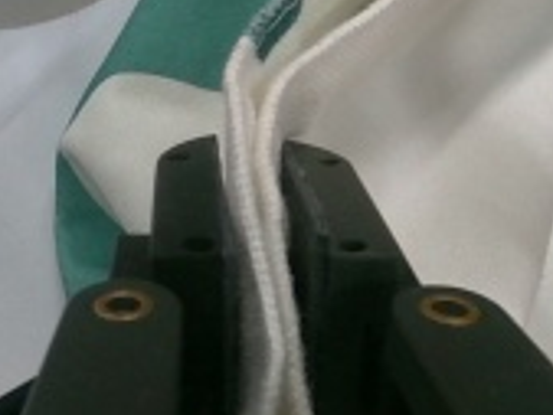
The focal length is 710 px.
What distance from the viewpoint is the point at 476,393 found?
65 millimetres

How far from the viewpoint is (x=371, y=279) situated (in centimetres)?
8.4

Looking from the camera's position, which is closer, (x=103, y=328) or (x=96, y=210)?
(x=103, y=328)

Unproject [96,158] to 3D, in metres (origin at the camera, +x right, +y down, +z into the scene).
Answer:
(-0.047, -0.013, 0.180)

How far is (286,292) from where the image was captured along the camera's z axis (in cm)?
9.1

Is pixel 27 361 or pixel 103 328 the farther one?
pixel 27 361

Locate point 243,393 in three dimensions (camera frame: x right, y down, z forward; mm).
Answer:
(-4, 23, 87)

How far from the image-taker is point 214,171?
0.342 ft

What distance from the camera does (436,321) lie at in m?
0.08

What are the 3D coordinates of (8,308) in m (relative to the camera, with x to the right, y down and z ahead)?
(-0.073, 0.027, 0.185)

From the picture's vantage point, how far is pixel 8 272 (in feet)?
0.62

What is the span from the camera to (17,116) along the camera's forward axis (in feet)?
0.69

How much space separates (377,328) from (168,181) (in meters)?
0.04

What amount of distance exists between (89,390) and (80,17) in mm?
192

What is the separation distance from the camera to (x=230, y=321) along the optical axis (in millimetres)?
87

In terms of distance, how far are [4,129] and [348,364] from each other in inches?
6.20

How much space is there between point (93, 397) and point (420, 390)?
1.21 inches

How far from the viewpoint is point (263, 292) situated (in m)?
0.09

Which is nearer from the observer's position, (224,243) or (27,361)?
(224,243)

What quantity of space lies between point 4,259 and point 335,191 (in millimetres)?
124
